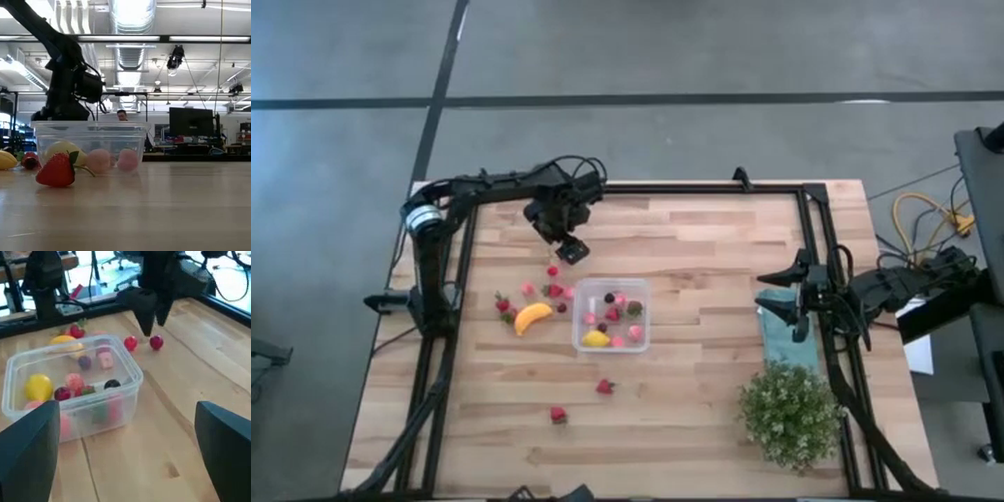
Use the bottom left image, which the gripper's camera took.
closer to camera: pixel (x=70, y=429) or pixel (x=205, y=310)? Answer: pixel (x=70, y=429)
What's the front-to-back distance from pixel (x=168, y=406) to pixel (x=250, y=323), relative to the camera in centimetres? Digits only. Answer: 18.8
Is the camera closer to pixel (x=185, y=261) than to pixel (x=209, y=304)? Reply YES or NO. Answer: YES.
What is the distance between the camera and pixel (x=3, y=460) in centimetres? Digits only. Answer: 6.4
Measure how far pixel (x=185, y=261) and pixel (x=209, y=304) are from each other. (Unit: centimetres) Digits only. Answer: 28.3
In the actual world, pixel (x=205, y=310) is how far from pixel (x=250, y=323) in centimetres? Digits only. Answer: 13.9
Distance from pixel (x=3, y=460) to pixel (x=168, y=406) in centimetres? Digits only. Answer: 37.4
